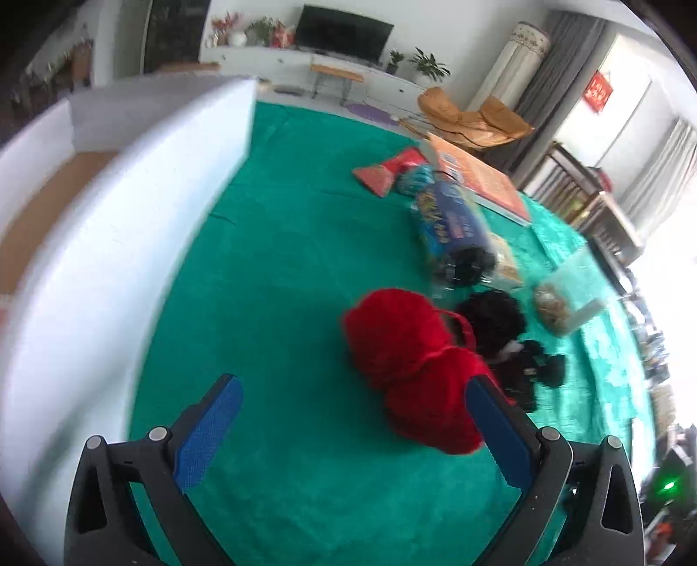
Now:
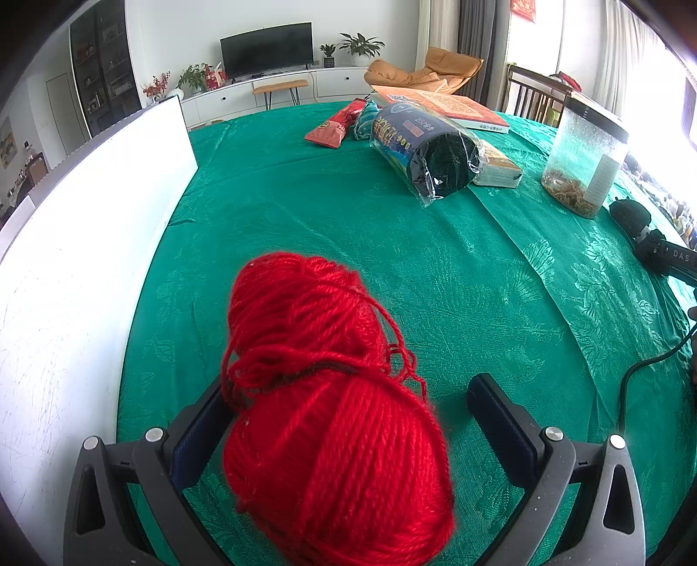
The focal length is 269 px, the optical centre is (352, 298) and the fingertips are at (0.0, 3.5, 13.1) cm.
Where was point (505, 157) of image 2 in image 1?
[515, 263]
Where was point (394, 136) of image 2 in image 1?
[435, 220]
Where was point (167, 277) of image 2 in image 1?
[203, 278]
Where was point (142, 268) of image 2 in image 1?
[179, 256]
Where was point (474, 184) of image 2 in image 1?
[480, 285]
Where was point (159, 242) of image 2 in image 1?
[199, 230]
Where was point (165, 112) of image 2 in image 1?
[240, 96]
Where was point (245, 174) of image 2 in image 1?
[292, 189]
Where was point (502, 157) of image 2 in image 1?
[513, 265]
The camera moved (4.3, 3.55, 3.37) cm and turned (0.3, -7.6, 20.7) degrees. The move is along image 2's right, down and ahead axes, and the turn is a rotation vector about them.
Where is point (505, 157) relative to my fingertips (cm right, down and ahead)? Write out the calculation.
Match in image 1: (515, 263)
Lens distortion: too large to triangulate
Estimated depth ≈ 21.0 cm
Right of the camera ≈ 15.3 cm
Down from the camera ≈ -14.1 cm
From the fingertips = (right, down, depth) − fingertips = (15.3, -14.1, 21.0) − (0.0, 3.5, 13.1) = (15.3, -17.6, 7.9) cm
Between the fingers? no
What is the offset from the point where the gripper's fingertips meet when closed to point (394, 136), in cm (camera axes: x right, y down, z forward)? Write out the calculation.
Match in image 1: (435, 220)
Lens distortion: too large to triangulate
Estimated depth ≈ 19.5 cm
Right of the camera ≈ 3.5 cm
Down from the camera ≈ -13.7 cm
From the fingertips = (right, down, depth) − fingertips = (3.5, -13.7, 19.5) − (0.0, 3.5, 13.1) = (3.5, -17.2, 6.4) cm
Between the fingers? no
